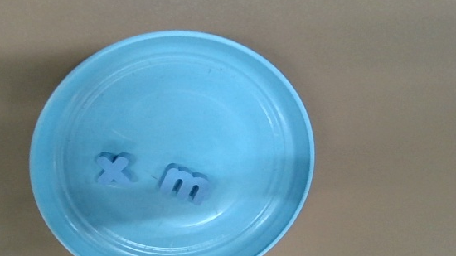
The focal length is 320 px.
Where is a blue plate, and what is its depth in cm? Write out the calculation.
Position in the image: (172, 147)
Edge pixels: (30, 159), (313, 159)
Apparent span = 313 - 30 = 283 px
Physical span ~ 19.3 cm
Distance = focal length * physical span / apparent span = 320 * 19.3 / 283 = 21.8 cm
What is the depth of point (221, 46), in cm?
19.5
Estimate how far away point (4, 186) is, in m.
0.237
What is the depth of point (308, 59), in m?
0.226
